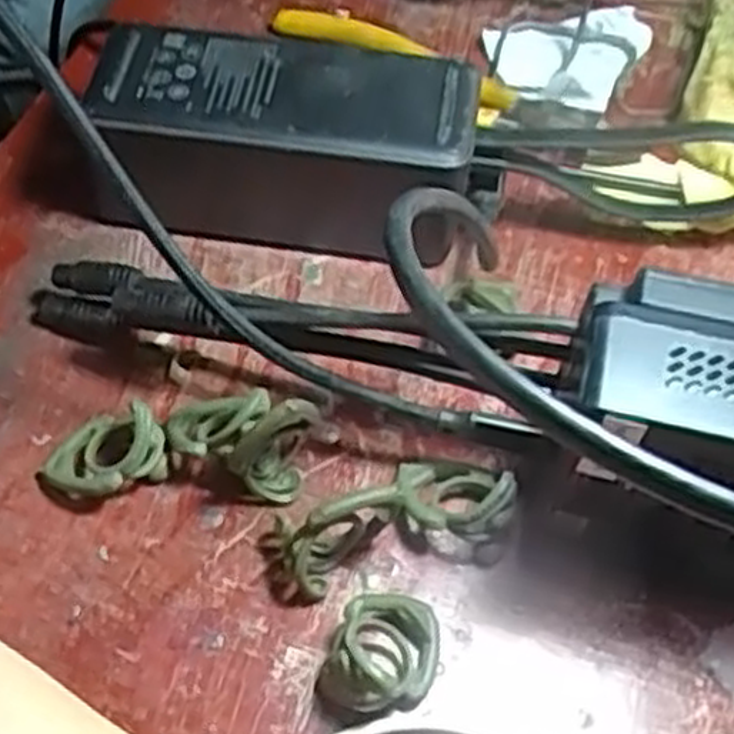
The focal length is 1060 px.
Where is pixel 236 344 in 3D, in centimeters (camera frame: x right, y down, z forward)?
(-4.3, -0.7, 34.4)

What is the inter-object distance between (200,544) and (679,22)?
316 mm

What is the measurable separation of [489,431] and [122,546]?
113 mm

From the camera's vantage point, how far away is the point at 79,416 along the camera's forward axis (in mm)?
332

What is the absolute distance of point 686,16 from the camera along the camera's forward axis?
18.81 inches

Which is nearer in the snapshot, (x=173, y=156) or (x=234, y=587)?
(x=234, y=587)

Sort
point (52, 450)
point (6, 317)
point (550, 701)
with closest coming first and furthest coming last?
point (550, 701), point (52, 450), point (6, 317)

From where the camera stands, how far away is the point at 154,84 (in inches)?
13.96

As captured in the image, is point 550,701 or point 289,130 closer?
point 550,701

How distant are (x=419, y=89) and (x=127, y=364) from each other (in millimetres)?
131

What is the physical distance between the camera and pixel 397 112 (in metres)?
0.351

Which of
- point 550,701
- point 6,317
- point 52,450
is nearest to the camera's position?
point 550,701

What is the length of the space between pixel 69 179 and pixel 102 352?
8.3cm

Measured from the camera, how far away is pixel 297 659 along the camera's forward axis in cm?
29.0

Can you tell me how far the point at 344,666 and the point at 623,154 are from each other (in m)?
0.236

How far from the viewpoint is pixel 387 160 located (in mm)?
347

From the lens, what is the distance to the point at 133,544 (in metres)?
0.306

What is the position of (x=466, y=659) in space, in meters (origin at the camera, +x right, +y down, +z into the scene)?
(0.027, 0.081, 0.292)

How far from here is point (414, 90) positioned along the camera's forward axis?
14.02 inches

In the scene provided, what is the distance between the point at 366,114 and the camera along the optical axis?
349mm

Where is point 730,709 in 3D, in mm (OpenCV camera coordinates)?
(98, 93, 293)

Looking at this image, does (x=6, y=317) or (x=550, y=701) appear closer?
(x=550, y=701)

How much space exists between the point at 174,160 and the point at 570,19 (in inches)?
7.84
